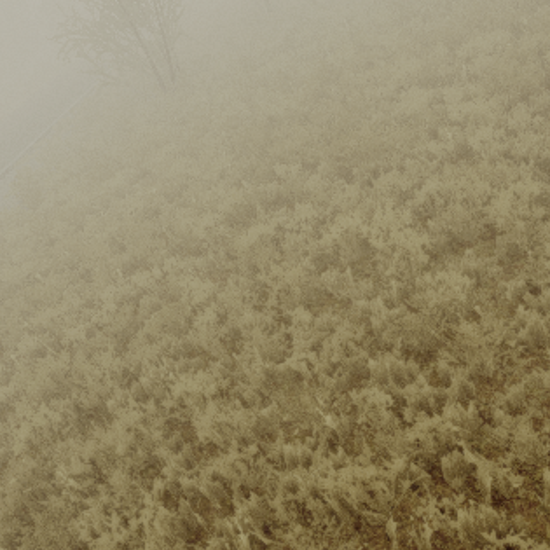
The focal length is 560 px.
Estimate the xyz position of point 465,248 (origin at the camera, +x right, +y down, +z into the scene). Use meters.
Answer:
(2.10, -0.33, 6.73)

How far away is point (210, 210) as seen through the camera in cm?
865

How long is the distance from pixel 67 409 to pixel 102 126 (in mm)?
12583

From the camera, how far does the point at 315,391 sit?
5.65 m

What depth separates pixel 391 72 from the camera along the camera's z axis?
1047cm

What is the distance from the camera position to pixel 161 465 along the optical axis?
19.2 feet

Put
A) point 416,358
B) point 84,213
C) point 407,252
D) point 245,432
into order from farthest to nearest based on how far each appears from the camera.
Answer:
point 84,213 > point 407,252 > point 416,358 > point 245,432

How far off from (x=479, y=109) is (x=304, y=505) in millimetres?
5673

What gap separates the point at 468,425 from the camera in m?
4.83

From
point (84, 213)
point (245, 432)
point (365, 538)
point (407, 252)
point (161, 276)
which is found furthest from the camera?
point (84, 213)

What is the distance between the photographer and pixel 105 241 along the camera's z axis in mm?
10183

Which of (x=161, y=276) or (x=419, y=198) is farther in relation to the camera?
(x=161, y=276)

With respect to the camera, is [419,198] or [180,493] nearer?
[180,493]

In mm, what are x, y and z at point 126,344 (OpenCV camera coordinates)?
(-2082, 947, 7592)

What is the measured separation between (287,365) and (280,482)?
48.0 inches

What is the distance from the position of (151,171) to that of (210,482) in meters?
8.97

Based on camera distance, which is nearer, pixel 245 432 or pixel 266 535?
pixel 266 535

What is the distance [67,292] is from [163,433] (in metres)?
3.98

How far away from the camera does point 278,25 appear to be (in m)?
17.9

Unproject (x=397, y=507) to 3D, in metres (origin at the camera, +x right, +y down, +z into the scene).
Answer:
(0.91, 1.79, 4.71)

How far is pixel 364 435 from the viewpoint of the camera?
5213 millimetres

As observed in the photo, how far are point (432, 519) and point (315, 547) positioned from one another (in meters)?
0.87

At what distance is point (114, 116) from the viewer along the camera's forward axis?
658 inches
